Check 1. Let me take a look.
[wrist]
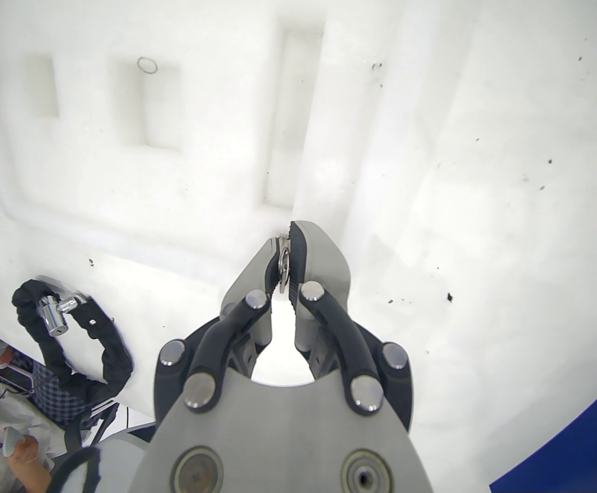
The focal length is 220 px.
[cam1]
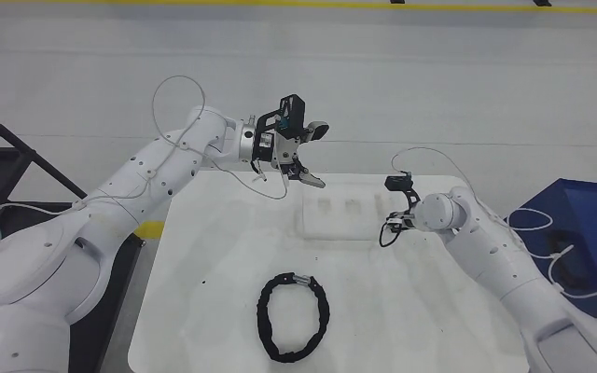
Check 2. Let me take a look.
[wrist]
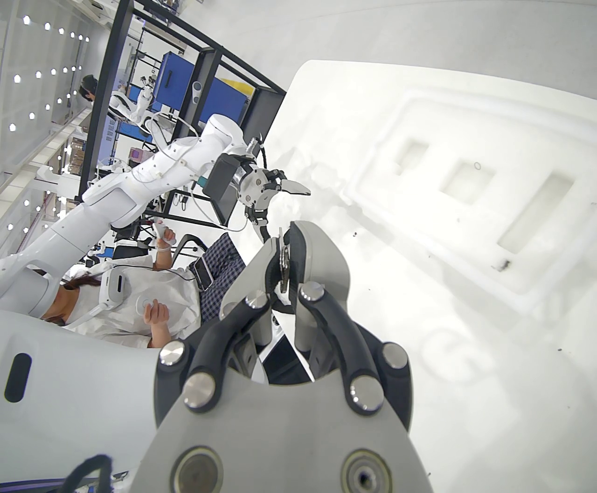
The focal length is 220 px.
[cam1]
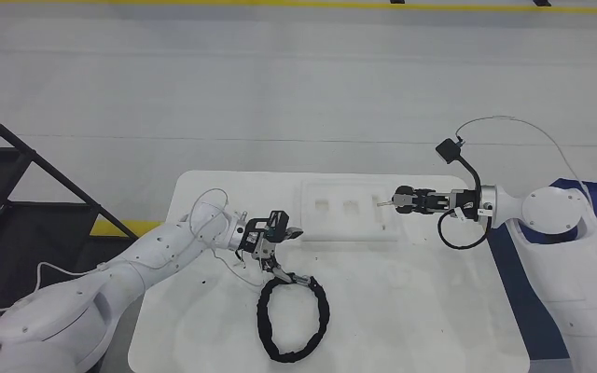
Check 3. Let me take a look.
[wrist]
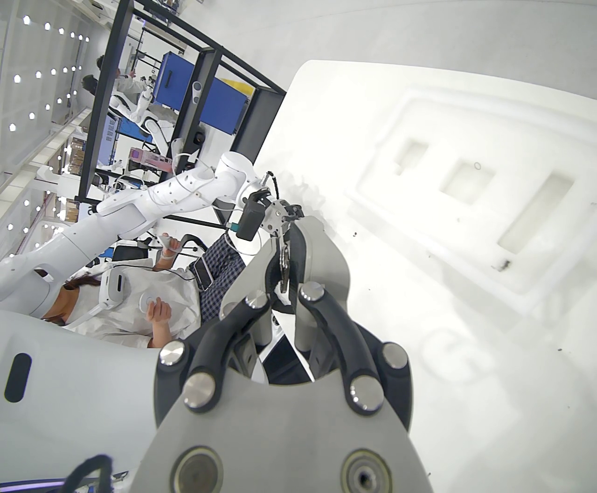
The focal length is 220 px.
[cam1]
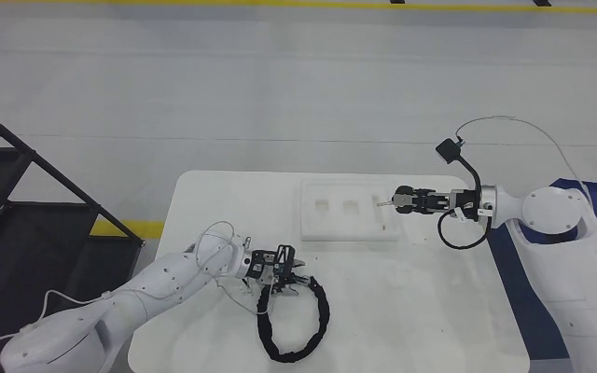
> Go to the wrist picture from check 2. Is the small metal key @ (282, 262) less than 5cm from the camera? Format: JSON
{"result": false}
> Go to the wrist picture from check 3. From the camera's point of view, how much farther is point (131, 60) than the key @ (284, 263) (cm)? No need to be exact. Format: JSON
{"result_cm": 331}
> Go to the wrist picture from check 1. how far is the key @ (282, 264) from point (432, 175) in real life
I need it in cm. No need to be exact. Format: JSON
{"result_cm": 11}
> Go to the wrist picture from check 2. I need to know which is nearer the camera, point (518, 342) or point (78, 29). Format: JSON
{"result": "point (518, 342)"}
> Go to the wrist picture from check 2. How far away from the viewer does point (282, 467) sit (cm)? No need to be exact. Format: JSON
{"result_cm": 5}
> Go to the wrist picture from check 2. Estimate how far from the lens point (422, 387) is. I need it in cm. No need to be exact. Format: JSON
{"result_cm": 31}
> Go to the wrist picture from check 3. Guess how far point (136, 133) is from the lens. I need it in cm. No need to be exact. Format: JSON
{"result_cm": 397}
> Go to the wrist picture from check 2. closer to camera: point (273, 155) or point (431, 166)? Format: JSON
{"result": "point (431, 166)"}
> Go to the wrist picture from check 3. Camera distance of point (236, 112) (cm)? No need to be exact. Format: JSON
{"result_cm": 206}
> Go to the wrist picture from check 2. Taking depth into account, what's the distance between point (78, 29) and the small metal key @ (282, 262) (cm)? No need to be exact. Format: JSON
{"result_cm": 653}
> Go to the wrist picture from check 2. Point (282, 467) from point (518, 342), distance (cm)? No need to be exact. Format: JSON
{"result_cm": 34}
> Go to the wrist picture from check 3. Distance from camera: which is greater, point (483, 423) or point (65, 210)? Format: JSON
{"result": "point (65, 210)"}
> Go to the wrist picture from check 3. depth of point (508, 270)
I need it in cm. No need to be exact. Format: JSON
{"result_cm": 24}
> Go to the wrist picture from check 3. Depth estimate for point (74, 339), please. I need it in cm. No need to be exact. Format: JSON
{"result_cm": 37}
